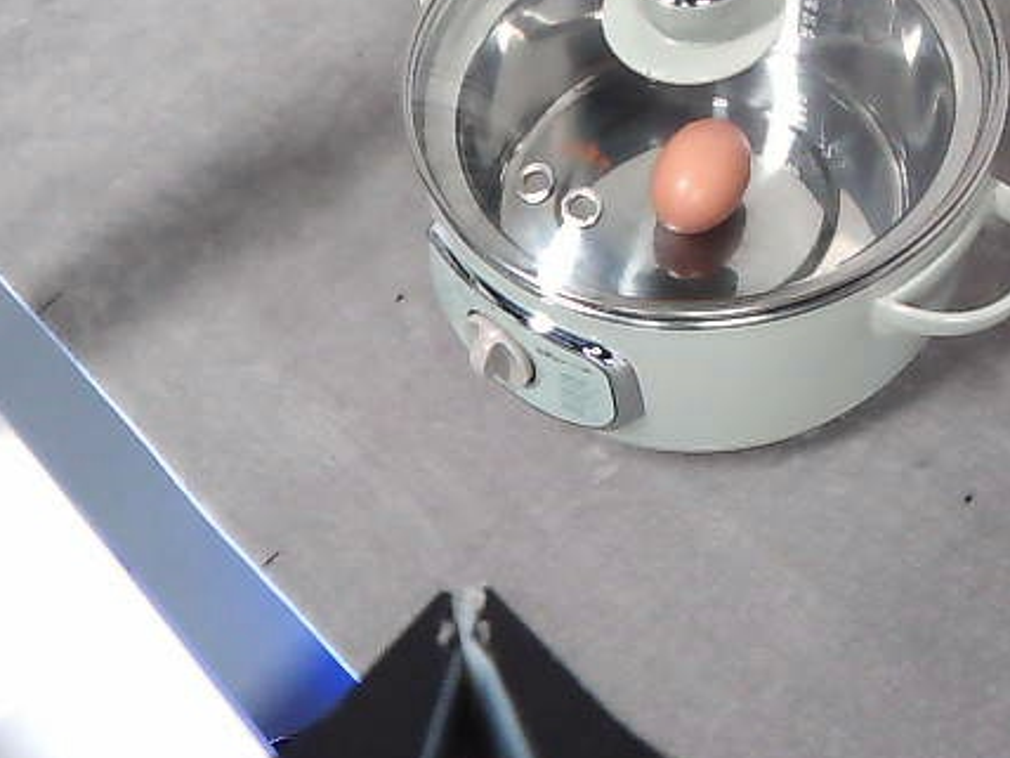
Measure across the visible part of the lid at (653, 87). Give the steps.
Physical size: about 24.1 cm
Opposite edges: (407, 81), (1003, 96)
Size in pixels = sqrt((1003 - 407)^2 + (96 - 81)^2) = 596 px
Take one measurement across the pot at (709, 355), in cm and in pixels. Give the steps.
Physical size: about 22.8 cm
Opposite edges: (433, 212), (1009, 75)
Size in pixels = sqrt((1009 - 433)^2 + (212 - 75)^2) = 592 px
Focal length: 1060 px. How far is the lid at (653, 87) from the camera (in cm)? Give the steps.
Depth = focal length * physical size / size in pixels = 1060 * 24.1 / 596 = 42.9 cm
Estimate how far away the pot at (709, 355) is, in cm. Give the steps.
Depth = focal length * physical size / size in pixels = 1060 * 22.8 / 592 = 40.8 cm
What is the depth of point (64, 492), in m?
0.561
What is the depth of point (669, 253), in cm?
52.7
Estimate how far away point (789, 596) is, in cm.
48.0
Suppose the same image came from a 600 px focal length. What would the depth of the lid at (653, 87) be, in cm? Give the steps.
Depth = focal length * physical size / size in pixels = 600 * 24.1 / 596 = 24.3 cm
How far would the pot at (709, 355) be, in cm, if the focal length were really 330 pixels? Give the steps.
Depth = focal length * physical size / size in pixels = 330 * 22.8 / 592 = 12.7 cm
